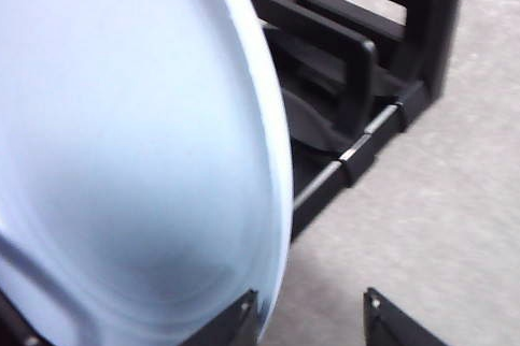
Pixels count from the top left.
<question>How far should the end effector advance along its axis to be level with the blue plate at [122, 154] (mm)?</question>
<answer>roughly 47 mm</answer>
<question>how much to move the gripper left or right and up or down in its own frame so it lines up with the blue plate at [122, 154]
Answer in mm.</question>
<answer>left by 61 mm; up by 32 mm</answer>
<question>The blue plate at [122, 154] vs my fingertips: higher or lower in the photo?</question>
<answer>higher</answer>
